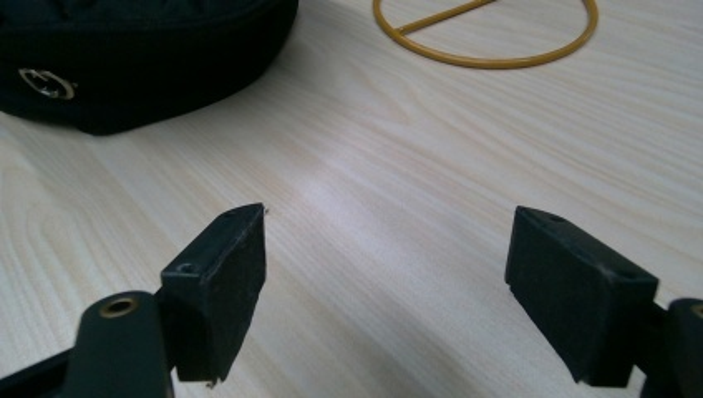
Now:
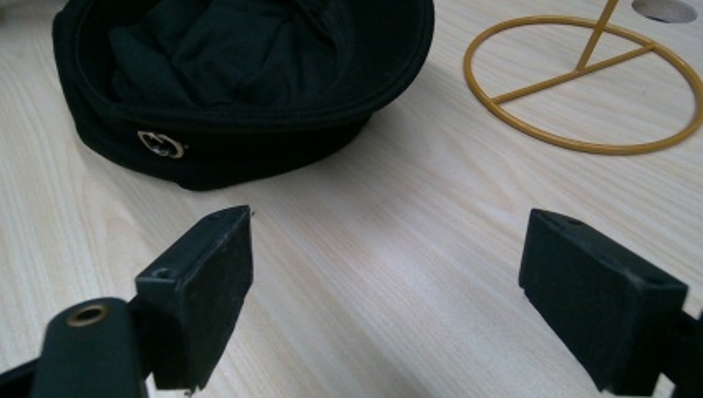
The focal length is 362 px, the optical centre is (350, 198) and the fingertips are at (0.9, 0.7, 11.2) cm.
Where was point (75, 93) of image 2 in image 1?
out of view
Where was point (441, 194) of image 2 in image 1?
[342, 116]
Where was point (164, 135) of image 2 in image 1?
[49, 71]
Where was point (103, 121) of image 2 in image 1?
out of view
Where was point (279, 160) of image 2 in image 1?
[183, 99]
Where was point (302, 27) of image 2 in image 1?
out of view
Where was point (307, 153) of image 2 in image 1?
[212, 91]
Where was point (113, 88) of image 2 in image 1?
out of view
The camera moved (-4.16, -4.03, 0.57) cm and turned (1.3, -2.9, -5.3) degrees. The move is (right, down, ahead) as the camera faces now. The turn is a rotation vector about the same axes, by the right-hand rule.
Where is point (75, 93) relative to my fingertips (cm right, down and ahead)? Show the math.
Same point in image 1: out of view, so can't triangulate
Estimated depth ≈ 21.9 cm
Right of the camera ≈ -16.9 cm
Down from the camera ≈ -6.4 cm
From the fingertips = (right, down, depth) − fingertips = (-16.9, -6.4, 21.9) − (0.9, 0.7, 11.2) = (-17.8, -7.1, 10.7) cm
If I closed now, would that point be between the fingertips? no
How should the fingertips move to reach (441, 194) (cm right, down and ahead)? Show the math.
Same point in image 1: (342, 116)
Lens distortion: small
Corrected for the turn = (342, 116) rotated by (-1.3, 2.9, 5.3) degrees = (367, 125)
Shift in x = 367 − 441 = -74 px
Pixels from centre = 367 − 350 = 17 px
Depth = (focal length × move right − pixels from centre × move ahead) / shift = (362 × (-4.16) − 17 × 0.57) / (-74) = (-1505.92 − 9.69) / (-74) = -1515.61 / (-74) = 20.5 cm
Right of the camera = (x − centre x) × depth / focal length = (441 − 350) × 20.5 / 362 = 5.2 cm
Down from the camera = (y − centre y) × depth / focal length = (194 − 198) × 20.5 / 362 = -0.2 cm
From the fingertips = (right, down, depth) − fingertips = (5.2, -0.2, 20.5) − (0.9, 0.7, 11.2) = (4.3, -0.9, 9.3) cm
If I closed now, would that point be between the fingertips? no
